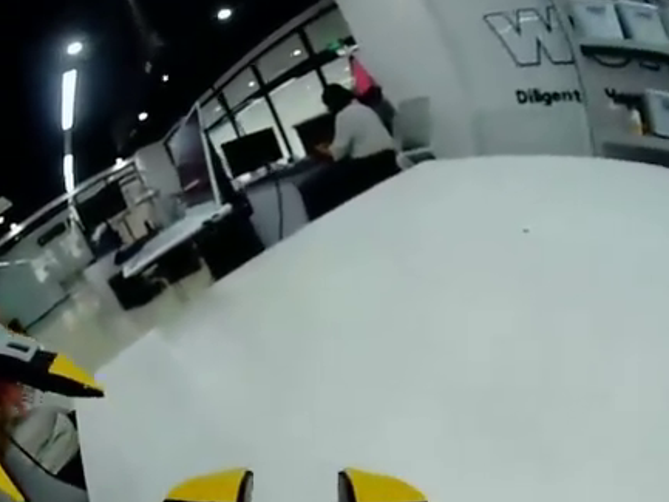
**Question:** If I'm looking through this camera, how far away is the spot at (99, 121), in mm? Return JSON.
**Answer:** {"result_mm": 3027}

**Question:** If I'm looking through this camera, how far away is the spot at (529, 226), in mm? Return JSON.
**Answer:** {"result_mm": 417}

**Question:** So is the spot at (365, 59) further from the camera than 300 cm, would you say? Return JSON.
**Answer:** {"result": false}

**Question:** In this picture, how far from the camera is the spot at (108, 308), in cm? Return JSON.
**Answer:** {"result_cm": 290.9}

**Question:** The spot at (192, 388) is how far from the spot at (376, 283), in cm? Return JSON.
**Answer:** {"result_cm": 25.0}

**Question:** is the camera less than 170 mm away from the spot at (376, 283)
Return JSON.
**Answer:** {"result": false}

